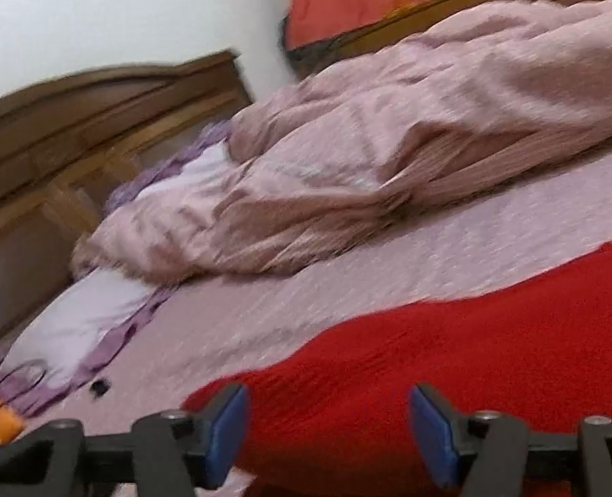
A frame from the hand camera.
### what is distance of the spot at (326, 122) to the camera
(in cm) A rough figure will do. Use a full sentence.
The camera sees the spot at (326, 122) at a depth of 80 cm.

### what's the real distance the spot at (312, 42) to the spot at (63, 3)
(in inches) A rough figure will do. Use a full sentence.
The straight-line distance between the spot at (312, 42) and the spot at (63, 3) is 52 in.

